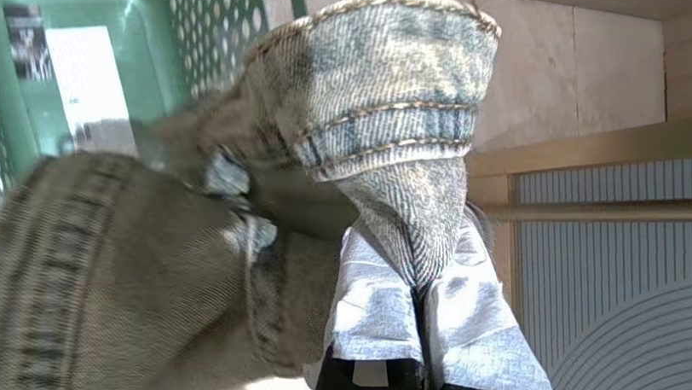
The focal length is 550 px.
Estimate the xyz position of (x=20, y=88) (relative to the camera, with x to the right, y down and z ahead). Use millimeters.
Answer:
(-365, -118, 639)

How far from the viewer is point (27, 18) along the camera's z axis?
0.648m

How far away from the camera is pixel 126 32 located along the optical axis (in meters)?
0.683

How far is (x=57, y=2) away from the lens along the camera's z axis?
0.659m

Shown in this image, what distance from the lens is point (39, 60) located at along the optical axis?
65.0 cm

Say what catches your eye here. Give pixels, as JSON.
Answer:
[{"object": "faded denim garment", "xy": [198, 250]}]

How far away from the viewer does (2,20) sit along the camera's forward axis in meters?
0.637

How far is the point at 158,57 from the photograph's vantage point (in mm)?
692

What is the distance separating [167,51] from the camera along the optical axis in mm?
683

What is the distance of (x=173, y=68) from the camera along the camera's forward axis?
0.686 metres
